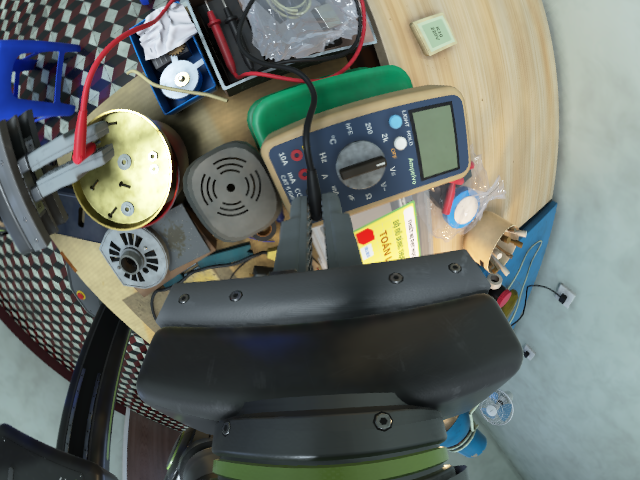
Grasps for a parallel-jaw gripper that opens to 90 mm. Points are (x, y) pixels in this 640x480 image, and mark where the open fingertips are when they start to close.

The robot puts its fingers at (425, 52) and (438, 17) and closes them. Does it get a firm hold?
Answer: No

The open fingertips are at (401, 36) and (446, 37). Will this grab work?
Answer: No

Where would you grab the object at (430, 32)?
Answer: [[420, 11], [442, 56]]

